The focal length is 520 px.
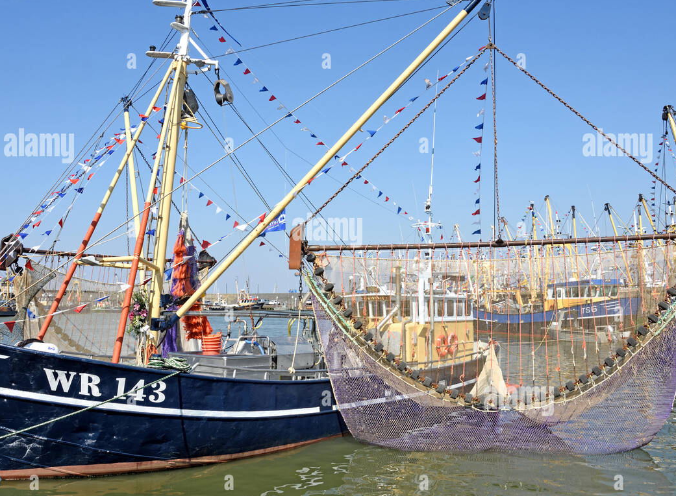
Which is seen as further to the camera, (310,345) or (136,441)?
(310,345)

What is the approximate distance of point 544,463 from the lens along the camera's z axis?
1103 centimetres

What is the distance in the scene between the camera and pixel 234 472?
1065 cm

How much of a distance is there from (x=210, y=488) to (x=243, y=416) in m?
1.70

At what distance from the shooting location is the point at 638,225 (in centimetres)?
4585

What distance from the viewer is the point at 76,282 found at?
43.1 ft

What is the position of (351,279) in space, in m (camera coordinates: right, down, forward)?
(0.31, 0.73, 12.10)

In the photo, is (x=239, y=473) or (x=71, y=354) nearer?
(x=239, y=473)

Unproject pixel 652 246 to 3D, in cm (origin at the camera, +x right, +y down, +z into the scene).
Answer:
(671, -2, 1136)

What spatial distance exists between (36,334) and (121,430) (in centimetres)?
536

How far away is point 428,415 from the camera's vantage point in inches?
429

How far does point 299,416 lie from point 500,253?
6052mm

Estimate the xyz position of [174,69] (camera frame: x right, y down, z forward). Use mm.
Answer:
(-4000, -4355, 12844)

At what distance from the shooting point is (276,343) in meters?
17.7

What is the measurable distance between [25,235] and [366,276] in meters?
8.25

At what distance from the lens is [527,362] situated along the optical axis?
2707 cm

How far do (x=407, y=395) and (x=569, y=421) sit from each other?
337 centimetres

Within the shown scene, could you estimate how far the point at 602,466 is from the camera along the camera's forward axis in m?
10.9

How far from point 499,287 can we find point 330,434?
18.8 feet

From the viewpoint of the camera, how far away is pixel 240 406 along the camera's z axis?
11.0 metres

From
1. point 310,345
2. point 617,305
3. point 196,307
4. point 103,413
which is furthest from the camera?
point 310,345

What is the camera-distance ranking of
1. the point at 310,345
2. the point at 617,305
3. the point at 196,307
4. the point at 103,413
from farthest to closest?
the point at 310,345, the point at 196,307, the point at 617,305, the point at 103,413
